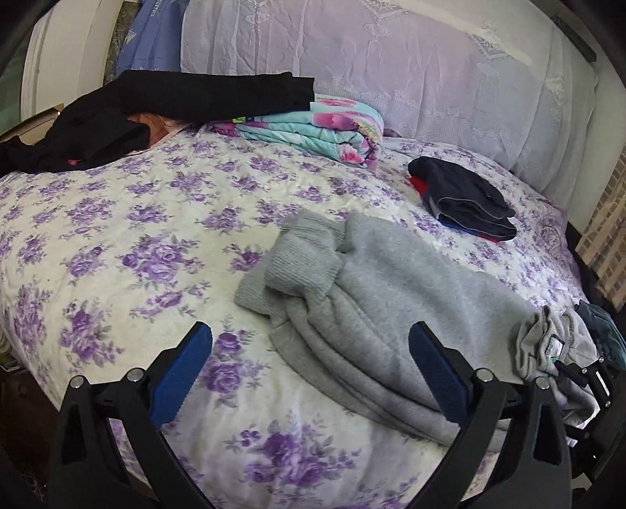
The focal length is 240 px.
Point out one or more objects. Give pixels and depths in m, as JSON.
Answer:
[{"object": "bed", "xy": [117, 243], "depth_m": 0.183}, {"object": "black garment", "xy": [176, 98], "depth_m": 0.421}]

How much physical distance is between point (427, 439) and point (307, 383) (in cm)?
9.8

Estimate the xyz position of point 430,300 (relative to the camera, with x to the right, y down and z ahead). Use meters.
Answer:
(0.103, 0.037, 0.184)

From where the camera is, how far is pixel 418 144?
744 mm

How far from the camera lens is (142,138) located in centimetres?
36.7

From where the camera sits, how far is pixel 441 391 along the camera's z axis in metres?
0.072

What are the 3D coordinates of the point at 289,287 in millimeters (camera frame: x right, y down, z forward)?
(-13, 19, 152)

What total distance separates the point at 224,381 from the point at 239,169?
1.135 feet

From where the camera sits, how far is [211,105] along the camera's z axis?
467mm

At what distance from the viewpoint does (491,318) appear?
20.9cm

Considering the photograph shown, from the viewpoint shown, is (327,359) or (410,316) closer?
(327,359)

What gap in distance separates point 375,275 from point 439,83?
918 mm

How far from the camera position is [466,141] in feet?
2.333

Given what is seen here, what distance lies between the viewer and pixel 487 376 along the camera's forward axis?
61 mm

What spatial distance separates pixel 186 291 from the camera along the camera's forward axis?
6.67 inches

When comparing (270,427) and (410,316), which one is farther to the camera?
(410,316)

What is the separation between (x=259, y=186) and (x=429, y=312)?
283 mm

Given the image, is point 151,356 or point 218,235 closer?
point 151,356
